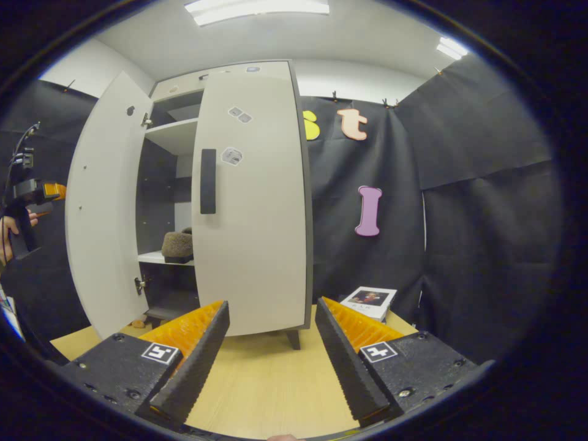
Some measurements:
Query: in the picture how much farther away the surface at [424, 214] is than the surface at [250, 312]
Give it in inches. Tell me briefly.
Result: The surface at [424, 214] sits 22.3 in further back.
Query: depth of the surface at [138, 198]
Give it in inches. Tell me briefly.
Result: Close to 18.0 in.
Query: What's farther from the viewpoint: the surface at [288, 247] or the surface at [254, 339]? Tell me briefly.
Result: Farther: the surface at [254, 339]
